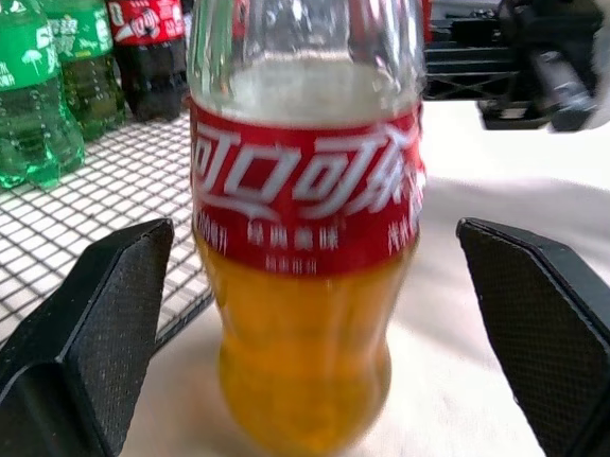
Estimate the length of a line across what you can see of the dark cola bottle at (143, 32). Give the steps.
True size ≈ 5.7 cm
Endpoints: (114, 39), (183, 25)
Size in pixels = √((183 − 114)² + (39 − 25)²) = 70 px
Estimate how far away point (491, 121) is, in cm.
20.7
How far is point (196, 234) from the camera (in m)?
0.100
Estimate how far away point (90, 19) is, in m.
0.292
